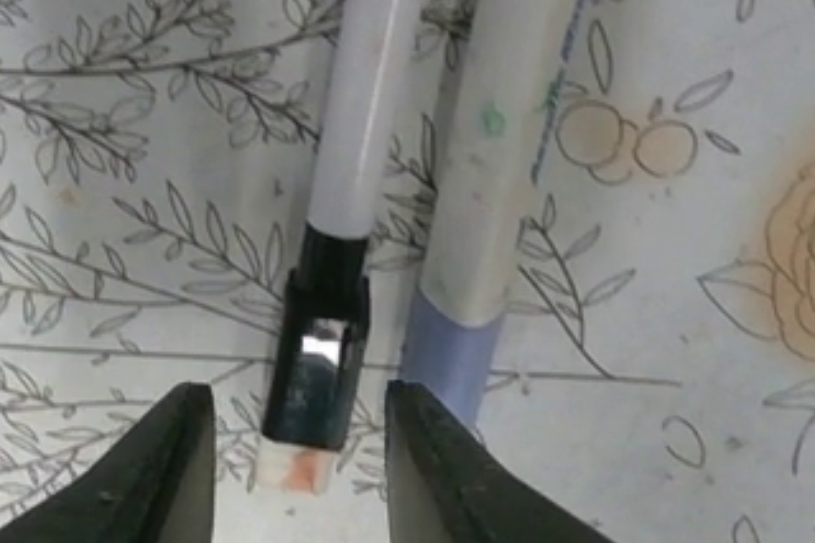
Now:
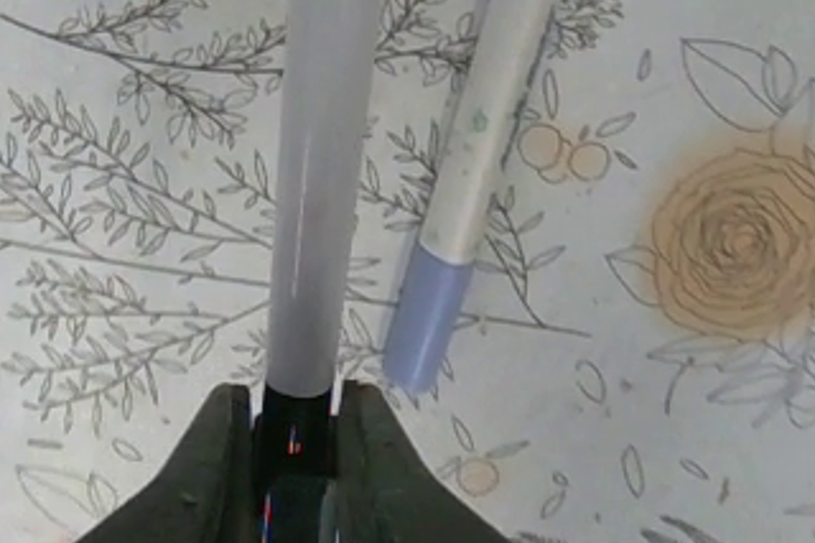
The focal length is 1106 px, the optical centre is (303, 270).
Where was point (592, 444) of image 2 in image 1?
[689, 518]
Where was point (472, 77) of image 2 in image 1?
[476, 44]
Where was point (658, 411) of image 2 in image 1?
[781, 471]
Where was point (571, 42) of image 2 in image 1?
out of view
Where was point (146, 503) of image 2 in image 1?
on the gripper
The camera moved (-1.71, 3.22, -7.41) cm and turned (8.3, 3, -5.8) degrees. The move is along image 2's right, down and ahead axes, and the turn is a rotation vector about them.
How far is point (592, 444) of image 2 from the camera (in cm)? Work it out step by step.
Match in image 1: (689, 518)
Lens distortion: small
With the camera's turn undone = (689, 518) rotated by (-8.3, -3, 5.8) degrees = (606, 724)
Disparity in y = 724 - 444 = 280 px
Pixels from centre = 724 - 270 = 454 px
Depth = (focal length * move down - pixels from centre * move ahead) / disparity = (1106 * 3.22 - 454 * (-7.41)) / 280 = (3561.32 - (-3364.14)) / 280 = 6925.46 / 280 = 24.7 cm
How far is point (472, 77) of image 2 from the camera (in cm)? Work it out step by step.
Match in image 1: (476, 44)
Lens distortion: small
With the camera's turn undone = (476, 44) rotated by (-8.3, -3, 5.8) degrees = (428, 223)
Disparity in y = 223 - 77 = 146 px
Pixels from centre = 223 - 270 = -47 px
Depth = (focal length * move down - pixels from centre * move ahead) / disparity = (1106 * 3.22 - (-47) * (-7.41)) / 146 = (3561.32 - 348.27) / 146 = 3213.05 / 146 = 22.0 cm
